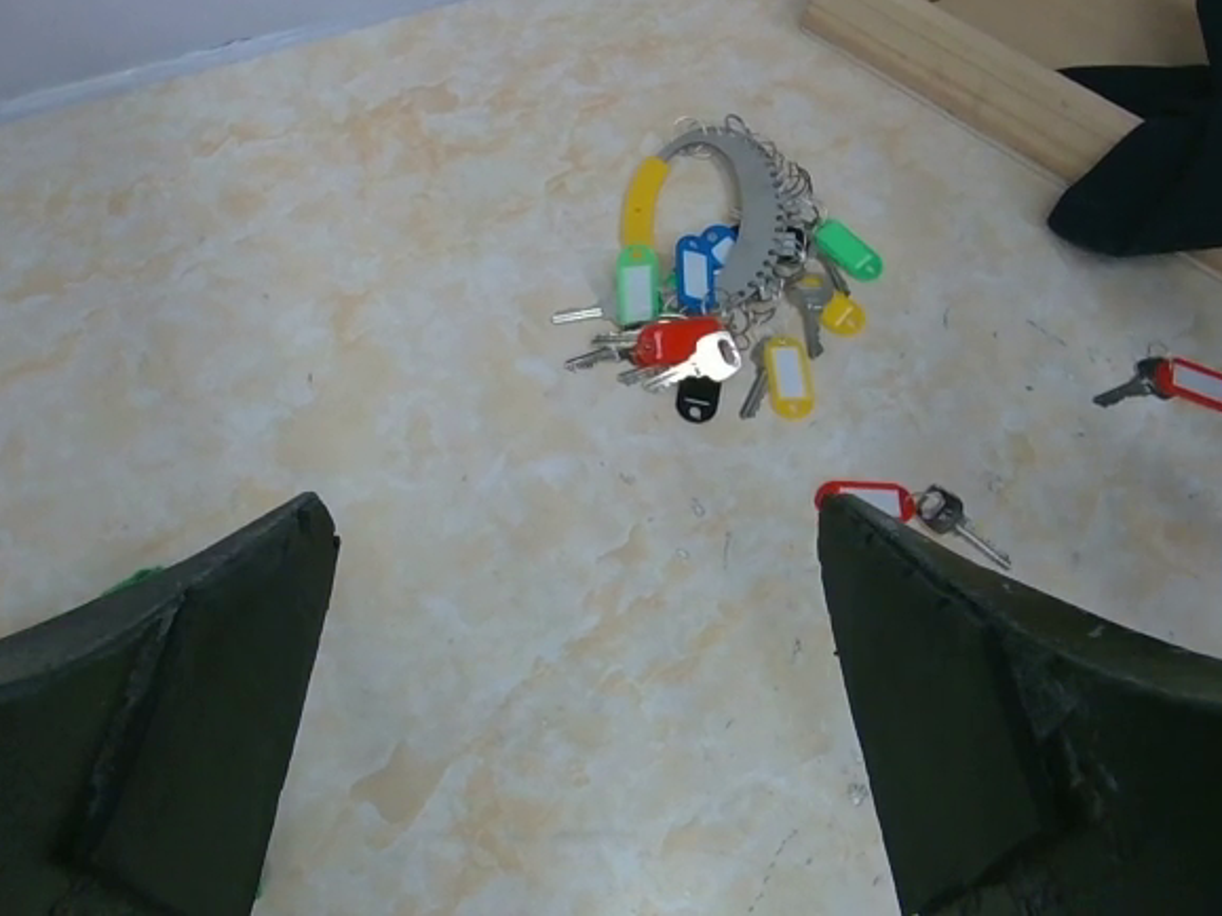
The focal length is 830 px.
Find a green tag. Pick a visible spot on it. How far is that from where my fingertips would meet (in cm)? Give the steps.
Where the fingertips would meet: pixel (577, 517), depth: about 14.9 cm
Green tag: pixel (853, 256), depth: about 47.5 cm
Forward = object depth - fingertip depth = 47.5 - 14.9 = 32.6 cm
Right of the fingertips: about 16.1 cm
Down from the fingertips: about -10.8 cm
Straight-line distance = sqrt(forward^2 + right^2 + down^2) = sqrt(32.6^2 + 16.1^2 + (-10.8)^2) = 37.9 cm
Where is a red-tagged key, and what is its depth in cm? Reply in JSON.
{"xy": [667, 340], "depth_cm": 43.9}
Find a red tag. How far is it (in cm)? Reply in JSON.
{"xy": [1182, 378], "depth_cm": 44.5}
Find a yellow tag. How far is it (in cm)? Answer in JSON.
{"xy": [784, 355], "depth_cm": 45.0}
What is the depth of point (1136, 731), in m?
0.064
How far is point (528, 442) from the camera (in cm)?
42.9
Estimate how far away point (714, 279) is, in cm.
46.3
